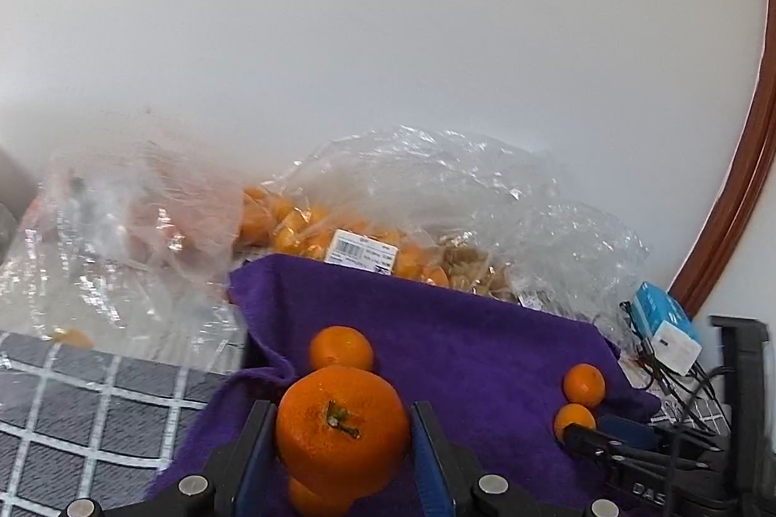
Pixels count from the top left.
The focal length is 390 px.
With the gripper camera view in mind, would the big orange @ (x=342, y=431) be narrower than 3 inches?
yes
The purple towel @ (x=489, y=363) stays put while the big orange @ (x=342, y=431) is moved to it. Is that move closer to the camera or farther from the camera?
farther
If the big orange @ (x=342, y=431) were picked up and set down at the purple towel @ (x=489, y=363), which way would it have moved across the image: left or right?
right
